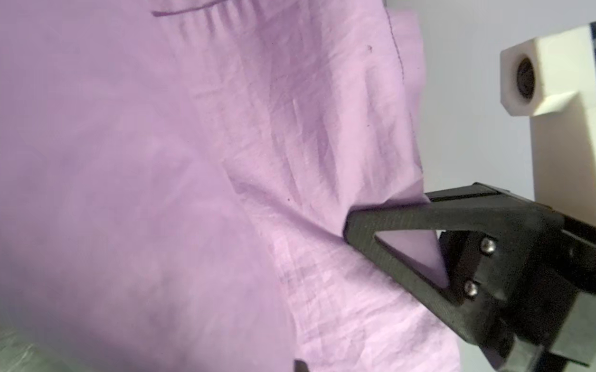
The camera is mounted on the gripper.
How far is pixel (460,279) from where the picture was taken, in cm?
~15.8cm
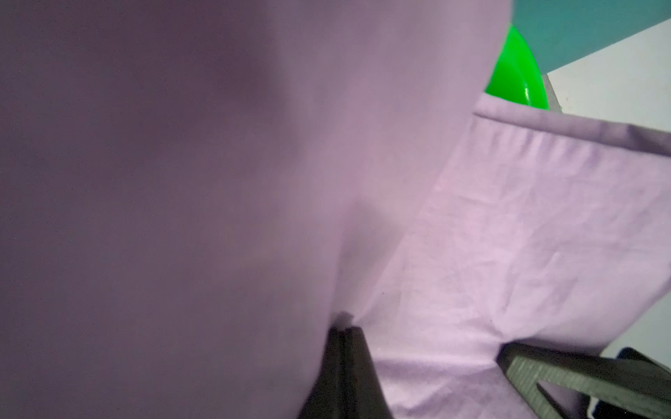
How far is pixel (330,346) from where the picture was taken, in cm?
~8.1cm
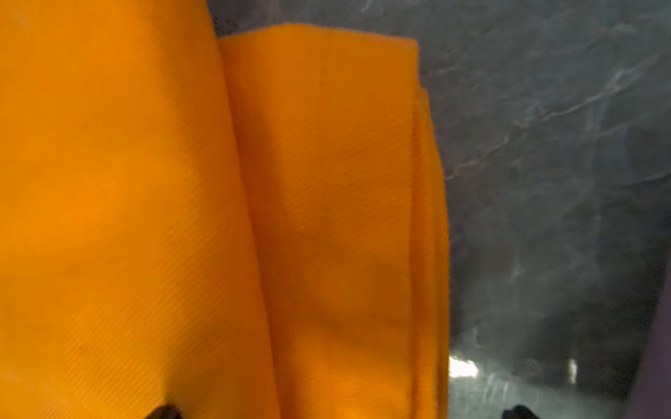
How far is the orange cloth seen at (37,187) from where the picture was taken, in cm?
~9.5cm
